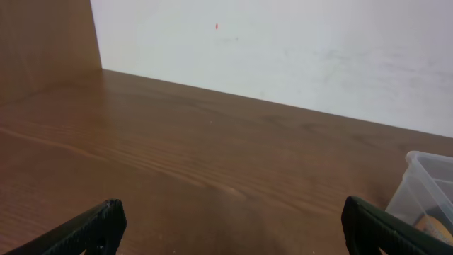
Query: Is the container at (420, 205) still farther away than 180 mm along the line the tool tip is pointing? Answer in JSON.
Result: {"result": false}
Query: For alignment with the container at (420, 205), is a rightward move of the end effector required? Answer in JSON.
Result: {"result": true}
